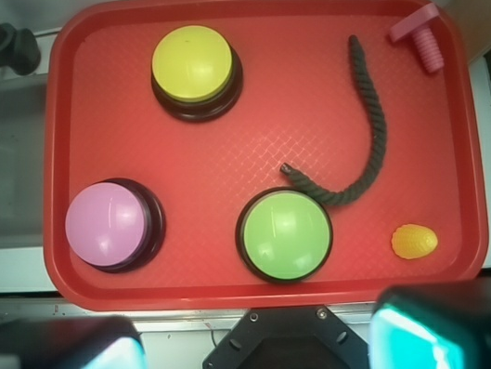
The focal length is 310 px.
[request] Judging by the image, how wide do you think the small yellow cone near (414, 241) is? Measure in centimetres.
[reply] Approx. 3.9 centimetres
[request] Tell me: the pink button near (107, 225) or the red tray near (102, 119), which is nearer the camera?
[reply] The pink button
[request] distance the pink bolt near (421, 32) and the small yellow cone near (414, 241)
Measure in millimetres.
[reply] Approx. 199 millimetres
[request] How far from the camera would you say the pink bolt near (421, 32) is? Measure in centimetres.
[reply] Approx. 27.7 centimetres
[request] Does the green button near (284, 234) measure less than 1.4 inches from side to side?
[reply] No
